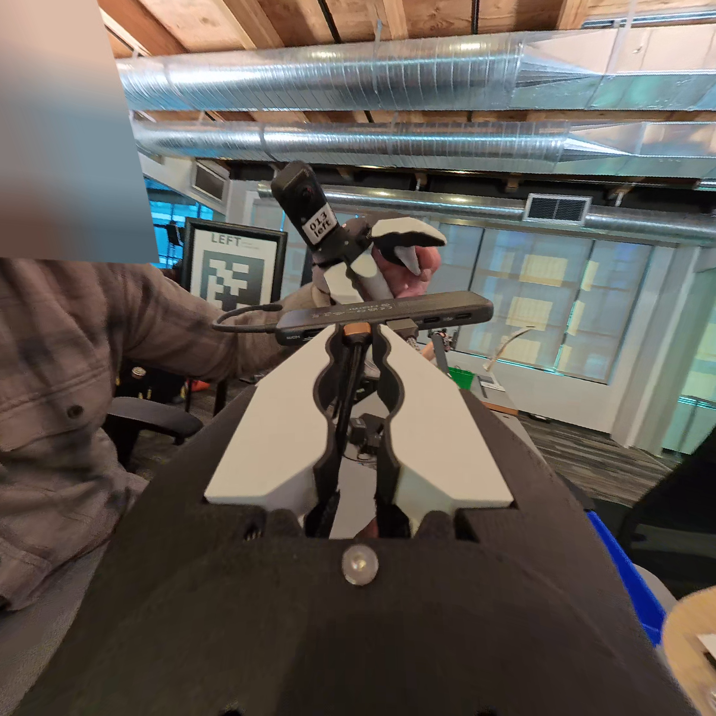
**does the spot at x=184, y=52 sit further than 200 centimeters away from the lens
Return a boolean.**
true

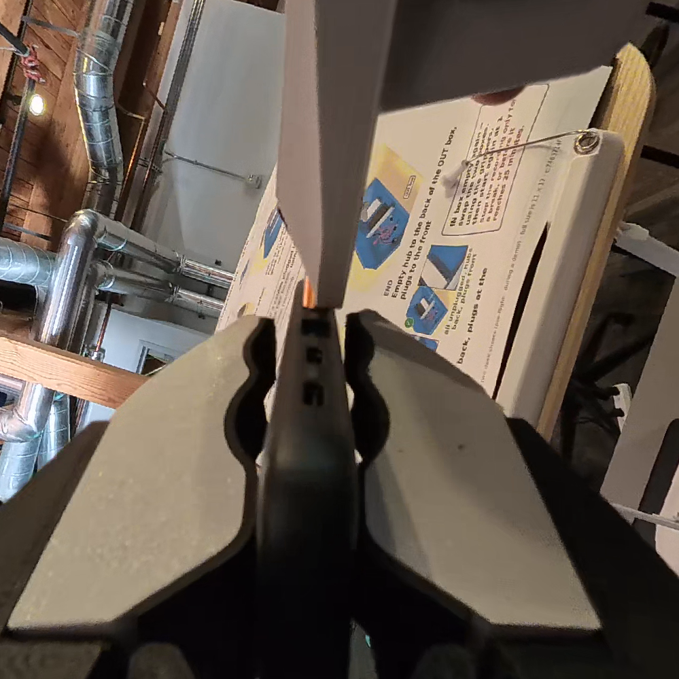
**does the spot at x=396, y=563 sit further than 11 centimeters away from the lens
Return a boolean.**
false

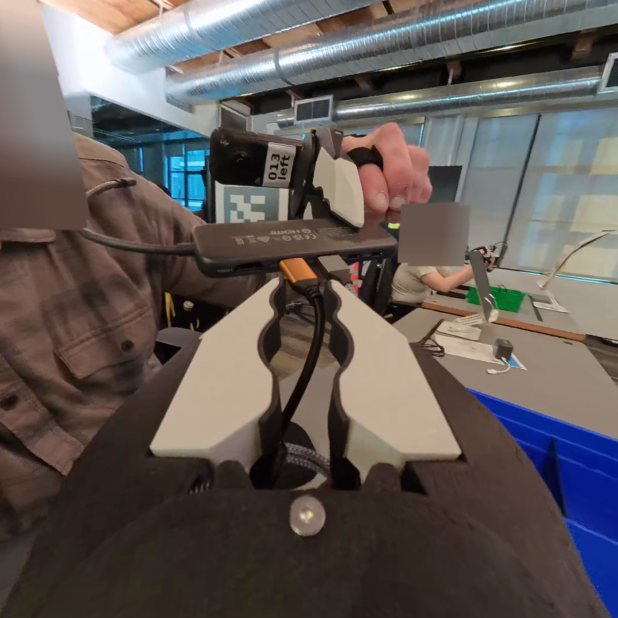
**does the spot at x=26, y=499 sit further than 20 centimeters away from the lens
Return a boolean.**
true

